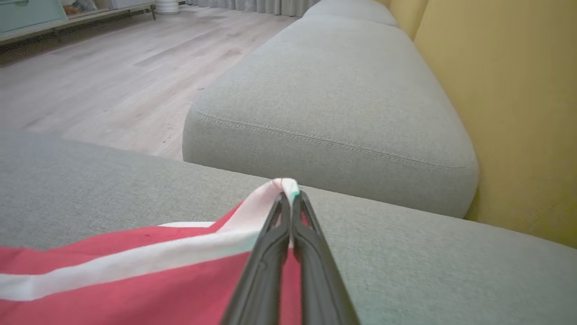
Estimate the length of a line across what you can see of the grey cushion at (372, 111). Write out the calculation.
Actual span ≈ 50.0 cm
Edges: (217, 79), (464, 130)
Apparent span = √((464 - 217)² + (130 - 79)²) = 252 px
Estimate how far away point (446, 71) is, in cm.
63.3
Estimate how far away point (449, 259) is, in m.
0.191
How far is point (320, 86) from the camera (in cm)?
44.0
